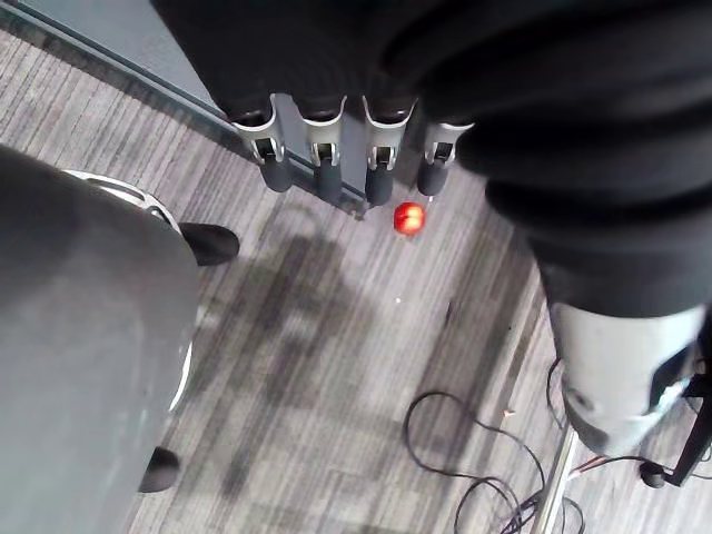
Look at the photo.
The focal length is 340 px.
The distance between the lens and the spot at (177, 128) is 541 millimeters.
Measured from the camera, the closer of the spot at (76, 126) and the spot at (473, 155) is the spot at (473, 155).
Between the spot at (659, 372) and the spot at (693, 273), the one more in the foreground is the spot at (693, 273).
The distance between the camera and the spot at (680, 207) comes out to 63 millimeters.
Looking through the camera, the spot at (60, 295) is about 145 millimeters away.
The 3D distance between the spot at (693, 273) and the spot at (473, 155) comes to 49 millimeters.
